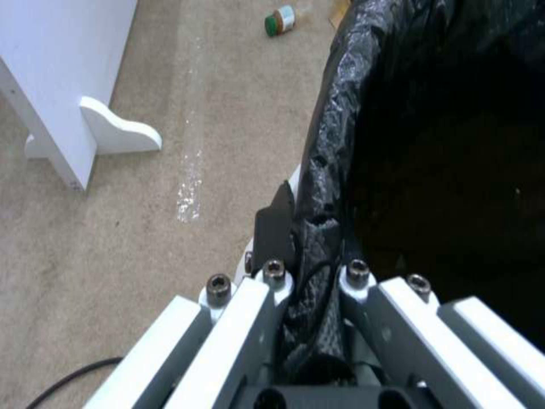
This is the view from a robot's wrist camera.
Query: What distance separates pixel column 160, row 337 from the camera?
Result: 7.4 cm
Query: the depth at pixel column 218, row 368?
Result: 6.4 cm
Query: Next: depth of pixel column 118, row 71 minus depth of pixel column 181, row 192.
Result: 14.8 cm
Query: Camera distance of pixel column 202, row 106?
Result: 71.9 cm
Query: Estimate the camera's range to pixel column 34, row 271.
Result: 50.2 cm
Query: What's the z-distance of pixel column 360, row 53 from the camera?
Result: 11.5 cm
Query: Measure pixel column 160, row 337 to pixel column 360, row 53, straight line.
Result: 10.8 cm
